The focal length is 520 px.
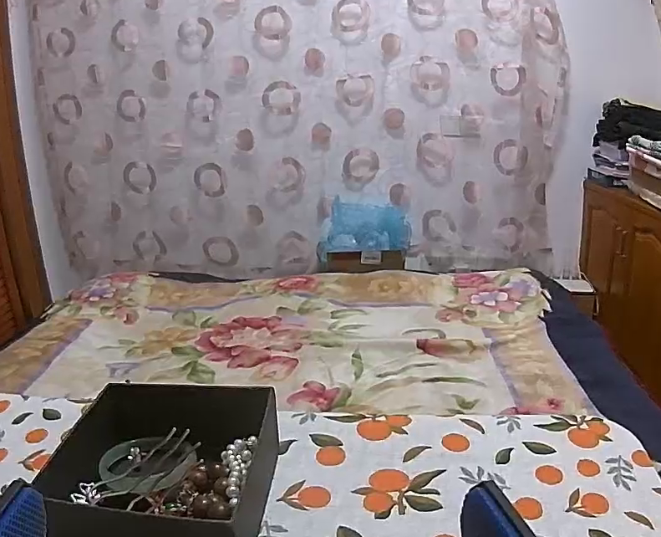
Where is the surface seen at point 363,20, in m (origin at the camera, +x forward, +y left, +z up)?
(1.946, -0.162, 1.020)

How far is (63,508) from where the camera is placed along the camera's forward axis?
23.0cm

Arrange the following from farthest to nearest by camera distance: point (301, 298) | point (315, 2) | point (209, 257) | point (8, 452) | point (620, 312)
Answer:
point (209, 257) → point (315, 2) → point (620, 312) → point (301, 298) → point (8, 452)

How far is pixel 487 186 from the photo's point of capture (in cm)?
208.7

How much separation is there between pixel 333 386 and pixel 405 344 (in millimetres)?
247

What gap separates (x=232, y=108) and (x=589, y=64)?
155.1cm

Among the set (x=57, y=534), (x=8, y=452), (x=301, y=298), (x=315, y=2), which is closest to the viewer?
(x=57, y=534)

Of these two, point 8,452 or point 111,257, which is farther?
point 111,257

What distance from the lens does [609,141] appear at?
1896mm

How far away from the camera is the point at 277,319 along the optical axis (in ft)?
4.294

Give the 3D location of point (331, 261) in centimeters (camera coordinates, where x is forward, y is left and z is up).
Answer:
(204.1, -0.4, 2.8)

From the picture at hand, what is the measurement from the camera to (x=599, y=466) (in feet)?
1.062

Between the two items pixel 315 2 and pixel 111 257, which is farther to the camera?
pixel 111 257

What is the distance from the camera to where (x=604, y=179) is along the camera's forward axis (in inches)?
76.82

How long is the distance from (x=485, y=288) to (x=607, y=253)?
0.881 meters

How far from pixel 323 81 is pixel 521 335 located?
1.342m

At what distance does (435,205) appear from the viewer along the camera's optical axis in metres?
2.141

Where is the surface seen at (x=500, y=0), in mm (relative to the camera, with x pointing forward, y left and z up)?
(1859, -732, 1125)

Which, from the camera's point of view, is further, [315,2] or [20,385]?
[315,2]

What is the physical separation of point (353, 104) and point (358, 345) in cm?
124.0

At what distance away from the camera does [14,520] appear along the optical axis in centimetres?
8.0

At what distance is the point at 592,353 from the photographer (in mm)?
1071

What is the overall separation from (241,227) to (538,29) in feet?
5.113
